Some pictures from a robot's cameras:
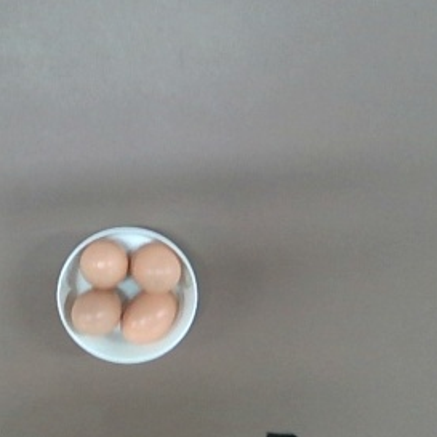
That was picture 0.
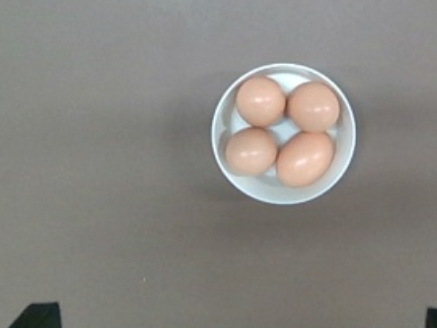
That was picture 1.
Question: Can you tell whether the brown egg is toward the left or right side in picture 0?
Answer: left

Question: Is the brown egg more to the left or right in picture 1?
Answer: right

